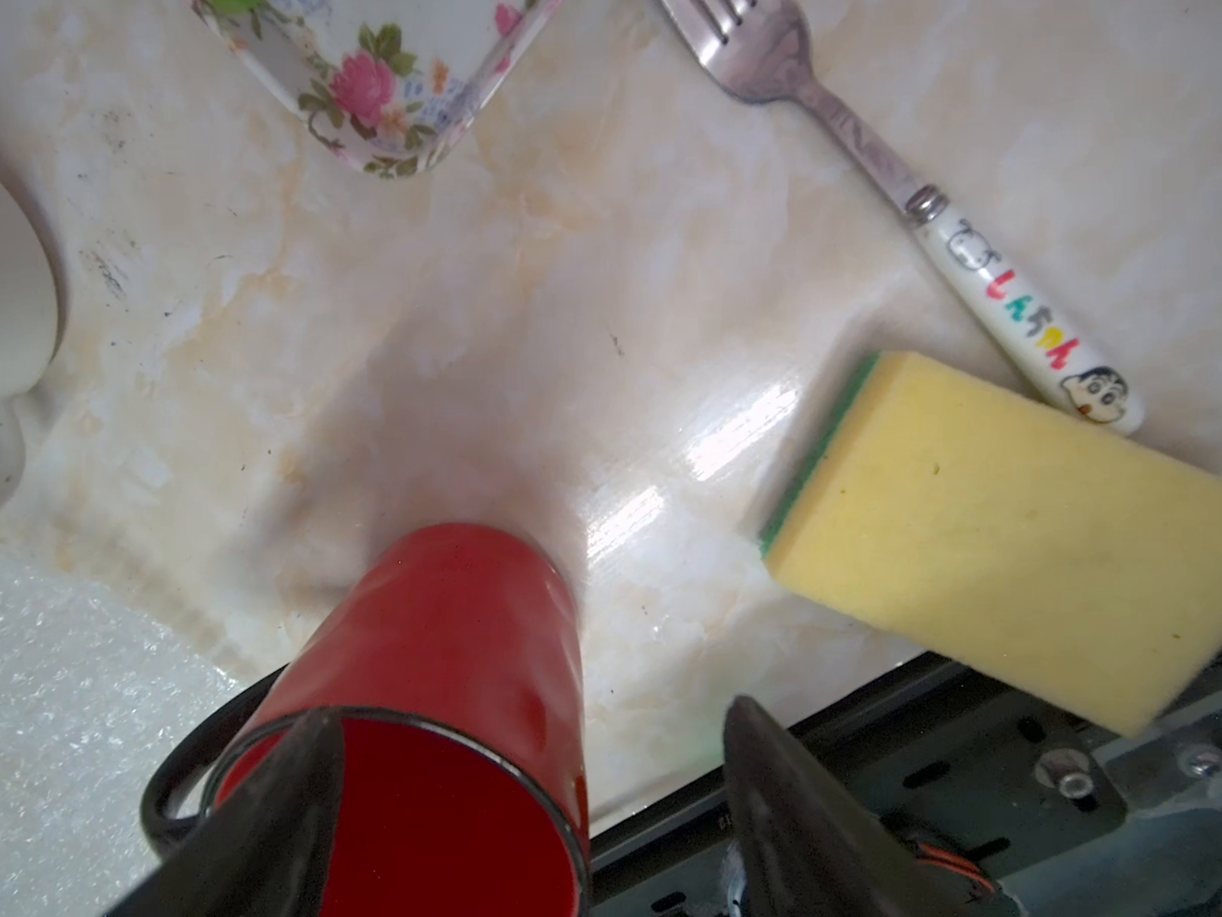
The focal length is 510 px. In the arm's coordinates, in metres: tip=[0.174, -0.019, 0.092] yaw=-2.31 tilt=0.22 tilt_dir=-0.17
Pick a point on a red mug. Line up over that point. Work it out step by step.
Red mug: pixel (453, 634)
Where the gripper would land: (570, 524)
Gap right in the image: about -0.026 m
Gap up in the image: about -0.004 m
Image right, in the arm's axes = (cos(yaw), sin(yaw)) = (cos(-2.31), sin(-2.31)) = (-0.674, -0.739)
Image up, in the arm's axes = (-sin(yaw), cos(yaw)) = (0.739, -0.674)
Move = gap right * image right + gap up * image up = -0.026 * (-0.674, -0.739) + (-0.004) * (0.739, -0.674) = (0.015, 0.022) m
Target = tip + move = (0.174, -0.019) + (0.015, 0.022) = (0.189, 0.003) m
Length of the move = sqrt(0.015^2 + 0.022^2) = 0.027 m
Lined up before moving (within 0.02 m)? 0.027 >= 0.02, so no
